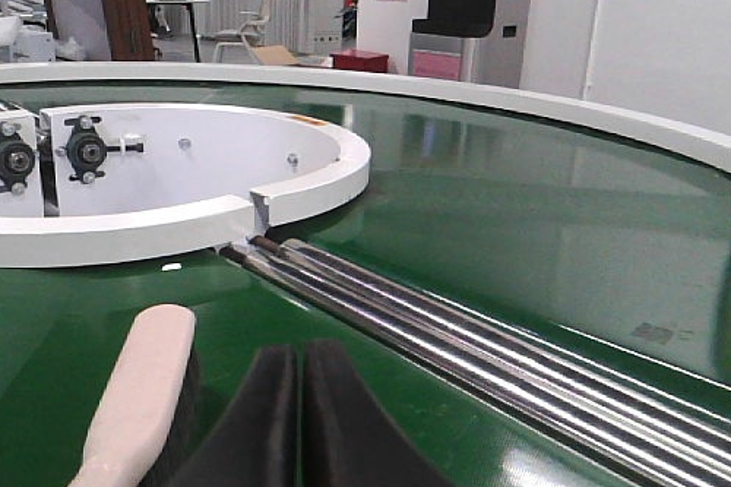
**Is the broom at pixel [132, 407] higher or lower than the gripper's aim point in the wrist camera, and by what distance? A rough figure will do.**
Down by 14 centimetres

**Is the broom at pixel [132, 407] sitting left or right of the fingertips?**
Left

